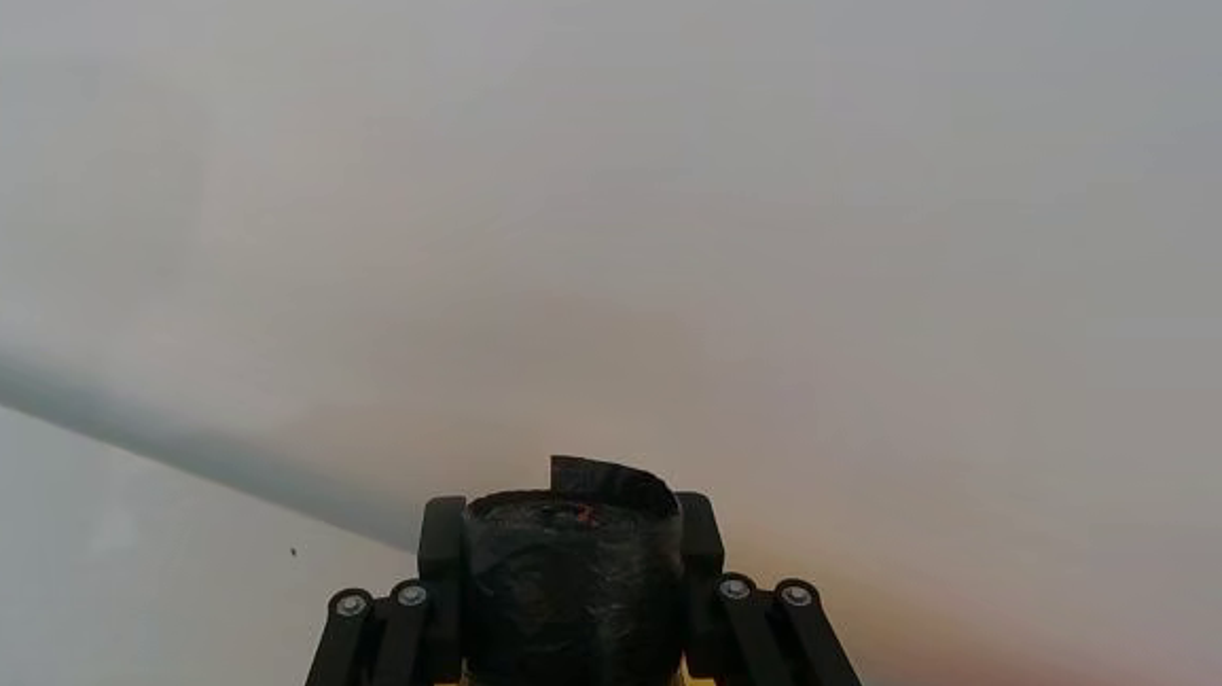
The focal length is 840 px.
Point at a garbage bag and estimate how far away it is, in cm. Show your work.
Position in the image: (570, 598)
Edge pixels: (465, 585), (681, 580)
Size in pixels = sqrt((681 - 465)^2 + (585 - 580)^2) = 216 px
True size: about 4.1 cm
Distance from the camera = focal length * true size / size in pixels = 840 * 4.1 / 216 = 15.9 cm
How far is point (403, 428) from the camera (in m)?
0.236
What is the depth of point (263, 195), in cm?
17.6
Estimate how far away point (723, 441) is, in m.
0.205
